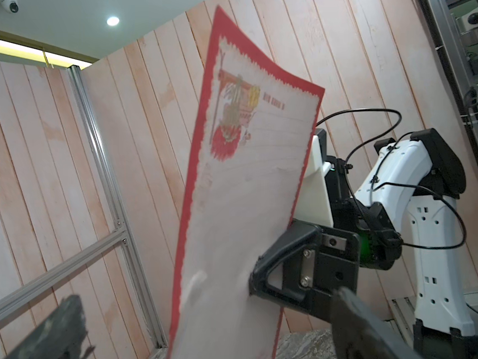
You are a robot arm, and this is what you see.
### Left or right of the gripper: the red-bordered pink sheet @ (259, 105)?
Looks like right.

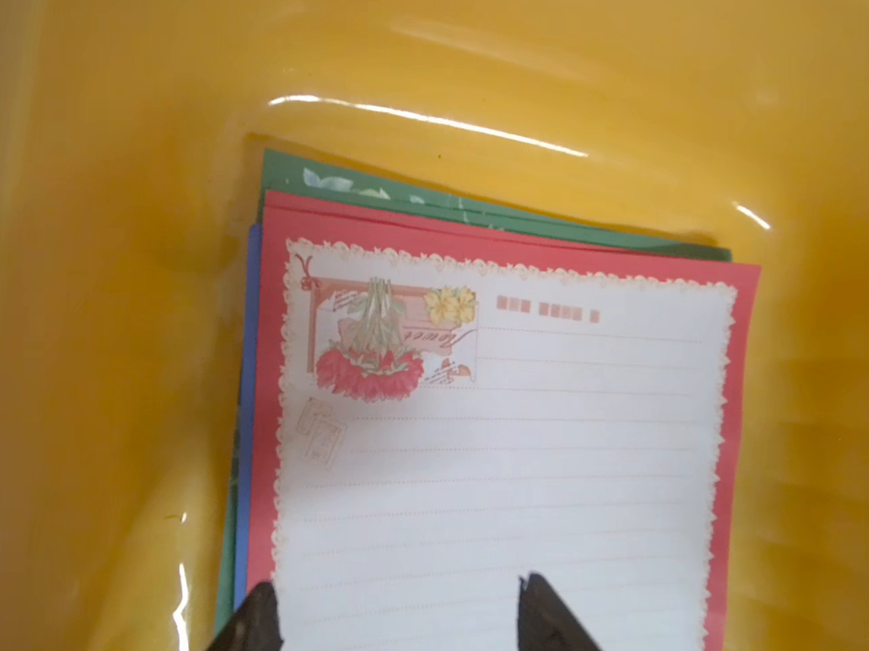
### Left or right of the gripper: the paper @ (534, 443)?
Looks like right.

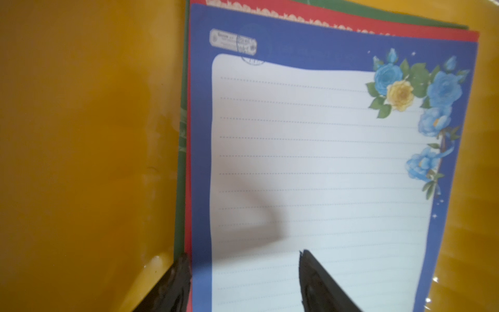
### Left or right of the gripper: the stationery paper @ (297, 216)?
Looks like right.

